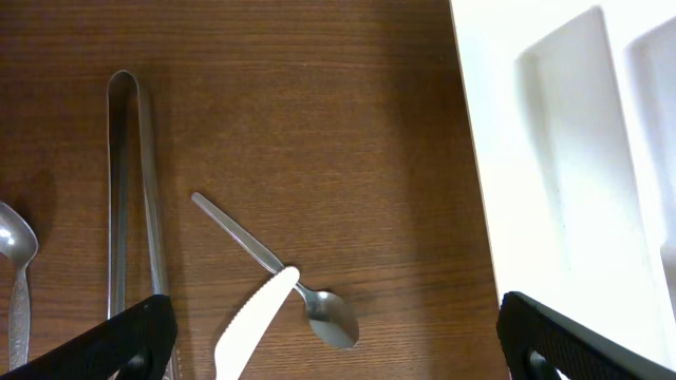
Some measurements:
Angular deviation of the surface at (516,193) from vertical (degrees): 89
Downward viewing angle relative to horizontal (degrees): 84
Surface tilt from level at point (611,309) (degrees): 81
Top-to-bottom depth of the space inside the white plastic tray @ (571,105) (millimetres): 48
